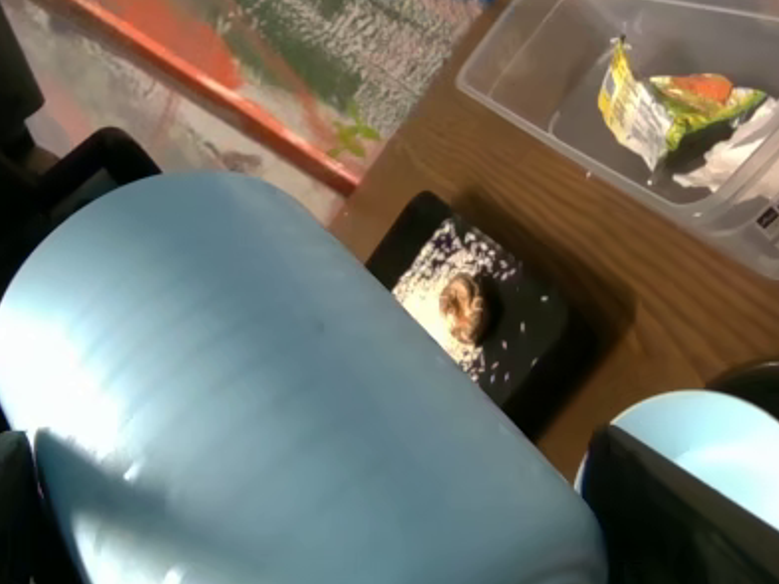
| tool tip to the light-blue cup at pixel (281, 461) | 1.7 centimeters. |
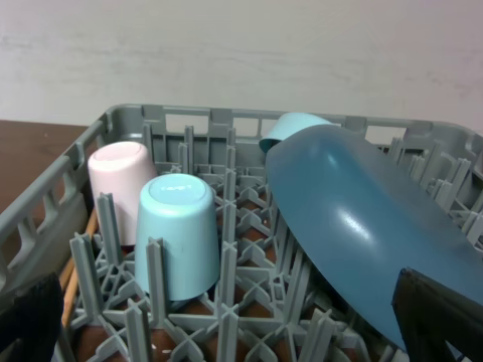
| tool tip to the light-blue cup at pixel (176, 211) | 14.3 centimeters. |
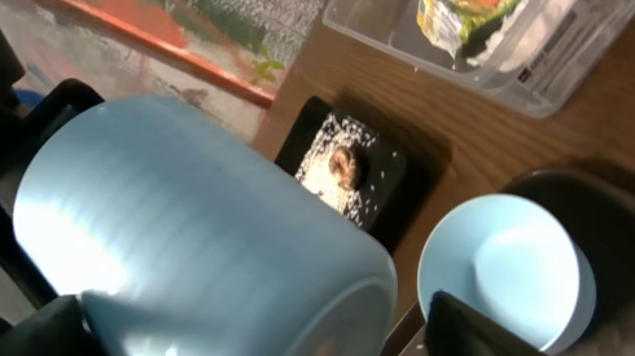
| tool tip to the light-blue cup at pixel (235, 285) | 1.9 centimeters. |
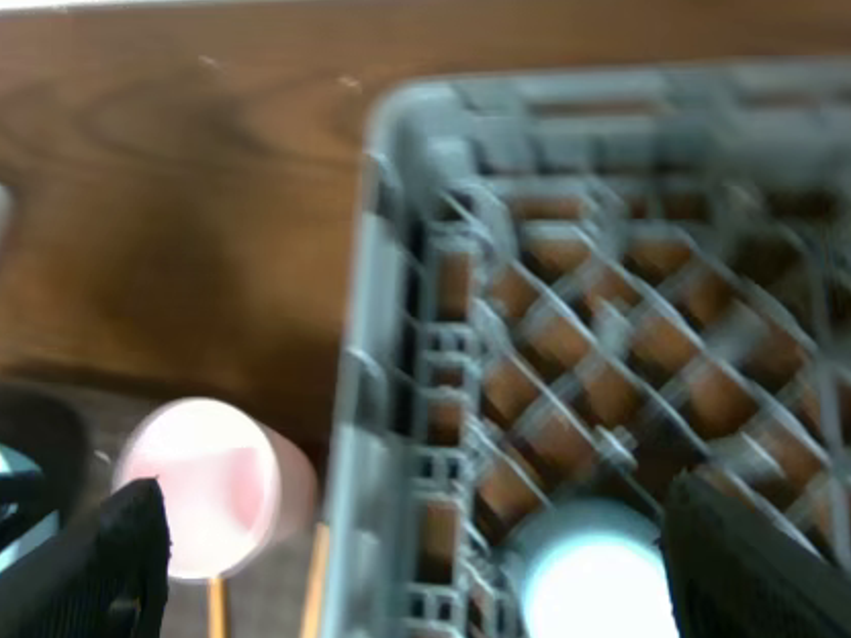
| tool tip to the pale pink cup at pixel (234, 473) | 26.0 centimeters. |
